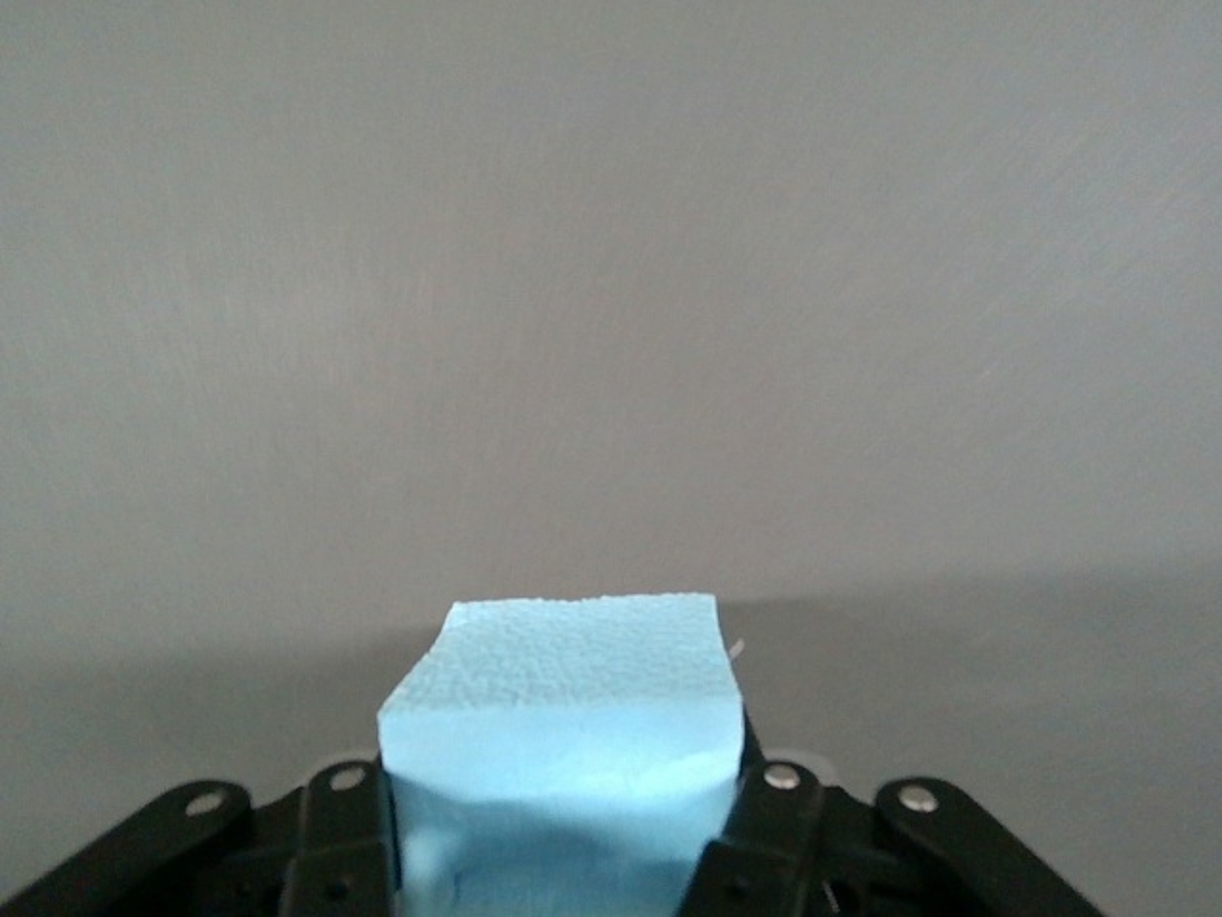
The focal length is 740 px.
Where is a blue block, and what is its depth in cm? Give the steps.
Location: (562, 736)
Edges: (382, 755), (739, 755)
Size in pixels = 739 - 382 = 357 px
Actual size ≈ 5.9 cm
Depth = focal length * actual size / size in pixels = 740 * 5.9 / 357 = 12.2 cm
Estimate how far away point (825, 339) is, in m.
0.231
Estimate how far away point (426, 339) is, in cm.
23.5
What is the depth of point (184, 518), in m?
0.239
